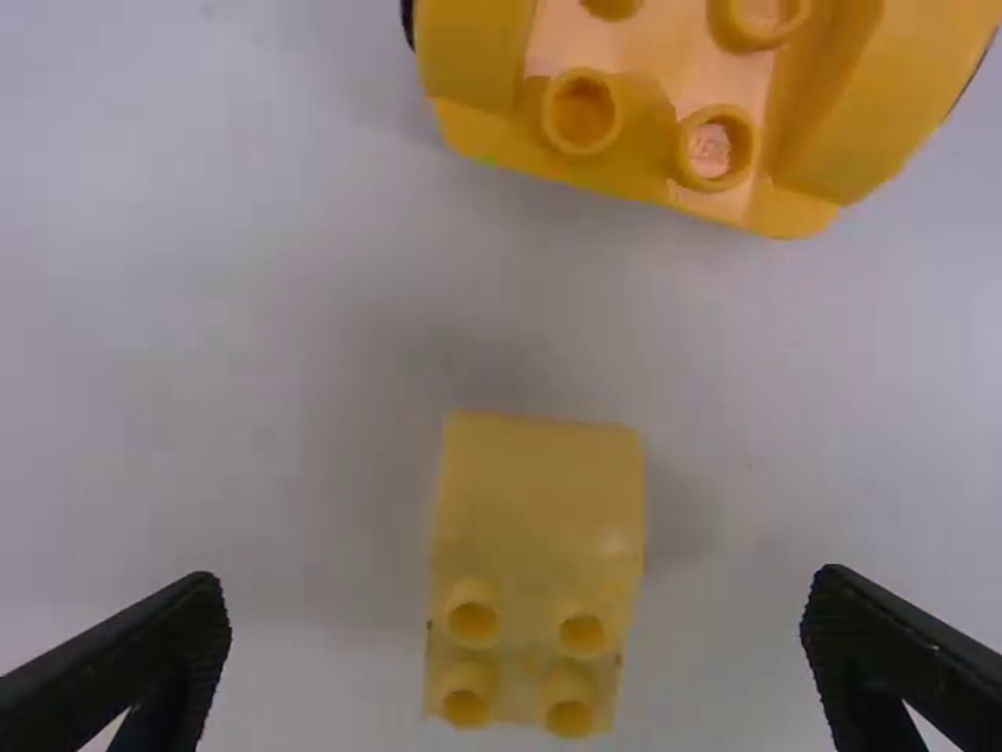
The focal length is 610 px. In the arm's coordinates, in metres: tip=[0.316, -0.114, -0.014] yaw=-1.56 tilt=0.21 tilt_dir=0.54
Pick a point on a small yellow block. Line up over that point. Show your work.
Small yellow block: pixel (536, 566)
Where the gripper would land: (517, 603)
Gap right in the image ≈ 0.004 m
Gap up in the image ≈ 0.011 m
Image right, in the arm's axes = (cos(yaw), sin(yaw)) = (cos(-1.56), sin(-1.56)) = (0.011, -1.000)
Image up, in the arm's axes = (-sin(yaw), cos(yaw)) = (1.000, 0.011)
Move = gap right × image right + gap up × image up = 0.004 × (0.011, -1.000) + 0.011 × (1.000, 0.011) = (0.011, -0.004) m
New position = tip + move = (0.316, -0.114) + (0.011, -0.004) = (0.327, -0.118) m
Distance to move = √(0.011² + (-0.004)²) = 0.012 m
Lined up to begin with (within 0.02 m)? 0.012 < 0.02, so yes
